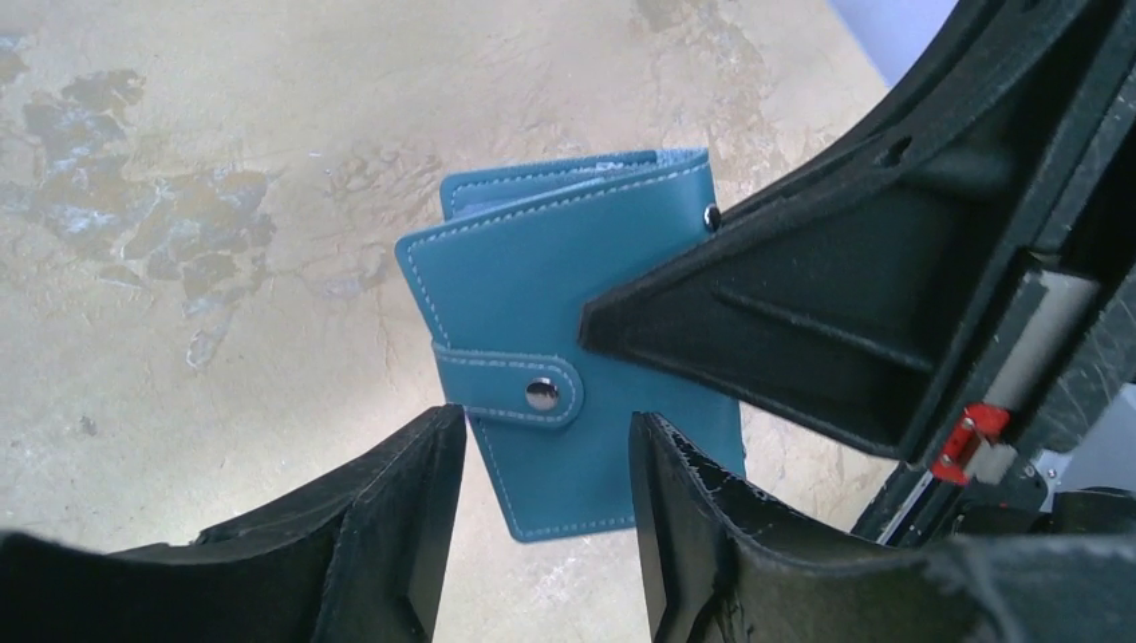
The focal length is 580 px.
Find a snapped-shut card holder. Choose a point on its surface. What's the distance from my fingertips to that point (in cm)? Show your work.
Where the fingertips would meet: at (546, 421), depth ≈ 14.8 cm
Snapped-shut card holder: at (557, 228), depth ≈ 14.2 cm
Forward = object depth - fingertip depth = 14.2 - 14.8 = -0.6 cm
Right of the fingertips ≈ 0.3 cm
Down from the fingertips ≈ -4.8 cm
Total distance = √(forward² + right² + down²) = √((-0.6)² + 0.3² + (-4.8)²) = 4.8 cm
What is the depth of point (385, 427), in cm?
33.1
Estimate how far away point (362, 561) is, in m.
0.076
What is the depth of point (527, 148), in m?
0.392
